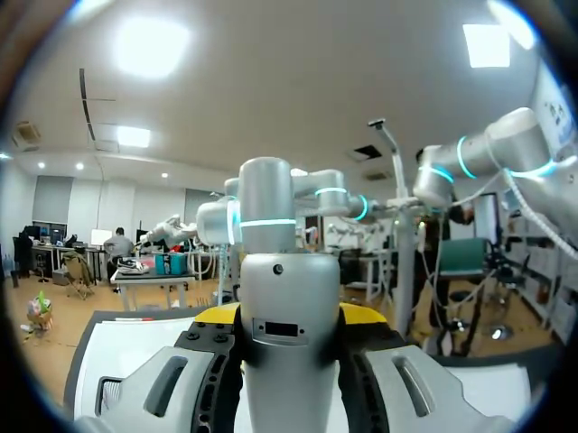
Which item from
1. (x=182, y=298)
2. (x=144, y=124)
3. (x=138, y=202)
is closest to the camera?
(x=182, y=298)

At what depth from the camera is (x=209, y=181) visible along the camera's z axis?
4.341 metres

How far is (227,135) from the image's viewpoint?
2.611 meters

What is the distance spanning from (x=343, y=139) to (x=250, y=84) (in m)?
1.688

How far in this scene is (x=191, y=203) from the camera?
14.393 ft

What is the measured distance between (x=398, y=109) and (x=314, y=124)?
1164 millimetres

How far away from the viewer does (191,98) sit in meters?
1.661

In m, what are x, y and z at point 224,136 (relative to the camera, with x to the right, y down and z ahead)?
(-1.081, -1.357, 2.631)

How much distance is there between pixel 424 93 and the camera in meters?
1.348

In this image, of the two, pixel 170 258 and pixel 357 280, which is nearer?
pixel 170 258

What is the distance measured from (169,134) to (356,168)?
366.0 cm

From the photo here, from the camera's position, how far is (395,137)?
243.8cm

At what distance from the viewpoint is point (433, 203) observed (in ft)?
1.526

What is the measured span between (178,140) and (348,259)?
334.1 cm

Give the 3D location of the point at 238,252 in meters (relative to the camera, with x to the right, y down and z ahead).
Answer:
(-0.697, 0.364, 2.348)

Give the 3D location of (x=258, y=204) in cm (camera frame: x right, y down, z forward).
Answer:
(-5.5, -3.0, 29.9)

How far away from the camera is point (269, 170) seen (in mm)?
303

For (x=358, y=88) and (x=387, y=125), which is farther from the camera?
(x=387, y=125)

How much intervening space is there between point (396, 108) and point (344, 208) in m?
1.985

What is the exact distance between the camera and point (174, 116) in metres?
1.928

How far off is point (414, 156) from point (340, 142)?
1.510 m

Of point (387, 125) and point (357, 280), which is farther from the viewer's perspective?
point (357, 280)

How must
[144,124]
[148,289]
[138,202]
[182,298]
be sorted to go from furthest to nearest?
[138,202], [148,289], [144,124], [182,298]
